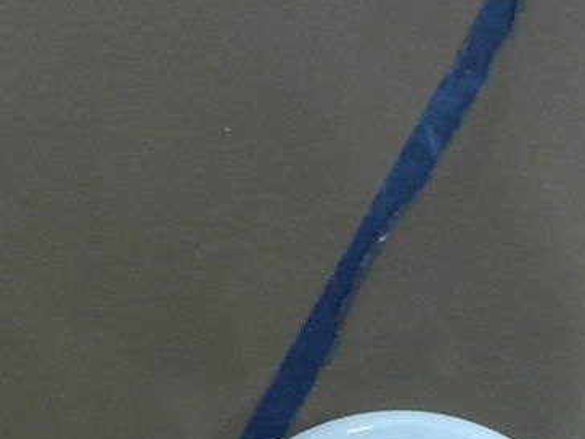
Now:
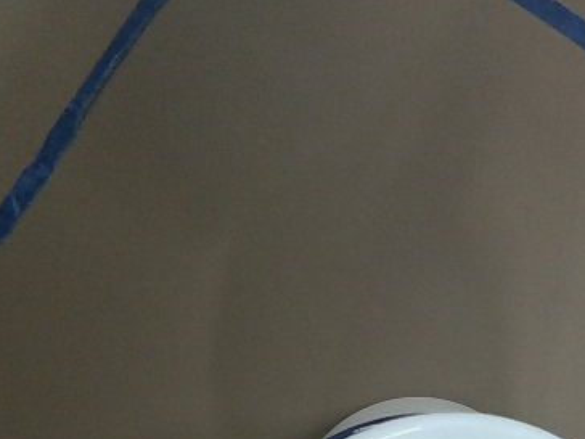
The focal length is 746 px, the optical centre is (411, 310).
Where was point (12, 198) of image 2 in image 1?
[426, 127]
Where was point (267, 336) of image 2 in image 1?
out of view
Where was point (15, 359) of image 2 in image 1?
[449, 374]
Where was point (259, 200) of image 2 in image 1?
out of view
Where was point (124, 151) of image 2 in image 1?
out of view
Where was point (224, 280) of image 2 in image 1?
out of view
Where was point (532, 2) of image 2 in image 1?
out of view
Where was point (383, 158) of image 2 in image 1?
out of view
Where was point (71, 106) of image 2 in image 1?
out of view
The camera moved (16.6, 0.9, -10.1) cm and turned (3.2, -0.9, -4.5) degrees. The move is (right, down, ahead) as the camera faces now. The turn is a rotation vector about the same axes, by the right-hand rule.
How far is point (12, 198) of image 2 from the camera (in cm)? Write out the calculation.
Same point in image 1: (426, 127)
Lens distortion: small
Without the rotation = (426, 127) rotated by (-3.2, 0.9, 4.5) degrees = (450, 173)
Shift in x = 450 - 12 = 438 px
Pixels from centre = 450 - 411 = 39 px
Depth = (focal length · move right - pixels from centre · move ahead) / shift = (746 · 16.6 - 39 · (-10.1)) / 438 = (12383.6 - (-393.9)) / 438 = 12777.5 / 438 = 29.2 cm
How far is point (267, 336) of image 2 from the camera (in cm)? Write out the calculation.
Same point in image 1: out of view, so can't triangulate
Estimated depth ≈ 29.4 cm
